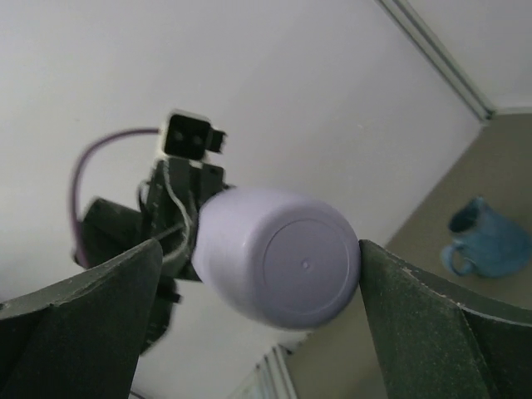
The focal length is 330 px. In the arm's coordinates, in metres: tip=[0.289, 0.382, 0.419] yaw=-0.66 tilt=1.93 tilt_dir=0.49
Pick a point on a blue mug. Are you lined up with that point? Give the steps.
Blue mug: at (494, 247)
Where the gripper would land if it went straight down: (257, 246)
Error right in the picture ~ 0.123 m
Error up in the picture ~ 0.264 m
Picture right, in the arm's axes = (cos(yaw), sin(yaw)) = (cos(-0.66), sin(-0.66)) = (0.790, -0.613)
Picture up, in the arm's axes = (-sin(yaw), cos(yaw)) = (0.613, 0.790)
Move = error right * picture right + error up * picture up = 0.123 * (0.790, -0.613) + 0.264 * (0.613, 0.790) = (0.259, 0.133) m
New position = tip + move = (0.289, 0.382) + (0.259, 0.133) = (0.548, 0.515) m
Distance to move = sqrt(0.259**2 + 0.133**2) = 0.291 m
Lined up (within 0.02 m)? 0.291 >= 0.02, so no
